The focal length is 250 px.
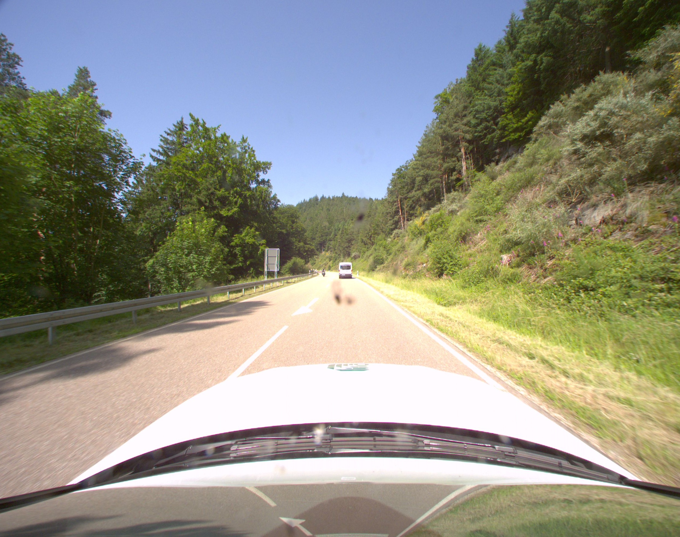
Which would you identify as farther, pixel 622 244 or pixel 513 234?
pixel 513 234

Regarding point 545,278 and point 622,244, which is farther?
point 545,278

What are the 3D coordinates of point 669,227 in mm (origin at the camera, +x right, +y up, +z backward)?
(9744, 1158, -7639)

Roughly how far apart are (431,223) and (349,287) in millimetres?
14719

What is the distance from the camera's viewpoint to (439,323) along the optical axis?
677 centimetres

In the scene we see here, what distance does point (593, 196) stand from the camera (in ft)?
35.4

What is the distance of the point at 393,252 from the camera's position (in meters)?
47.7

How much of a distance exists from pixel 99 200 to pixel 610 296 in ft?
71.8

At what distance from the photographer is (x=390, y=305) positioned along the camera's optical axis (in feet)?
34.6

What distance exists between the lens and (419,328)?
21.5 feet

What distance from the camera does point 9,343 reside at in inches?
232

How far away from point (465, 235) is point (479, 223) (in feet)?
4.83

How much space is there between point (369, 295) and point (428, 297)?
3.09 m

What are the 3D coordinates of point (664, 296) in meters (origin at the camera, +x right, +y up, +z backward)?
(7.01, -0.63, -5.58)

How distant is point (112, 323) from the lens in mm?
7262

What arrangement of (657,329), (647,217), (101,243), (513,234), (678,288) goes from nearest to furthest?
(657,329), (678,288), (647,217), (513,234), (101,243)

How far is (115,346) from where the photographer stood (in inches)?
209

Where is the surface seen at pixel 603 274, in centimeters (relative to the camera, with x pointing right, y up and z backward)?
(730, -20, -719)

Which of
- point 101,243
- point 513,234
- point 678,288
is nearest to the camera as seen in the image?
point 678,288

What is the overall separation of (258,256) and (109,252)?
23.6 meters

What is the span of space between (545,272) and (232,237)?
39.7 m

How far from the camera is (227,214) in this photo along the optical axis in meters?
38.4

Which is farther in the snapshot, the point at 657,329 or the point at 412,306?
the point at 412,306
